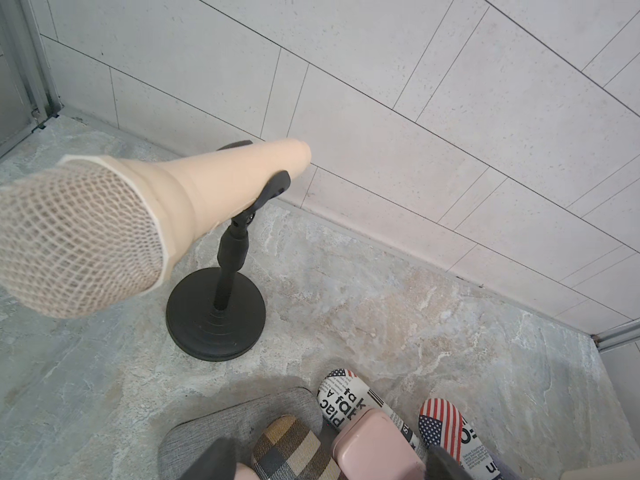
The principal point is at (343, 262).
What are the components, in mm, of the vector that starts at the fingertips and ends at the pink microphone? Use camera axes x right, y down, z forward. (-76, -61, -9)
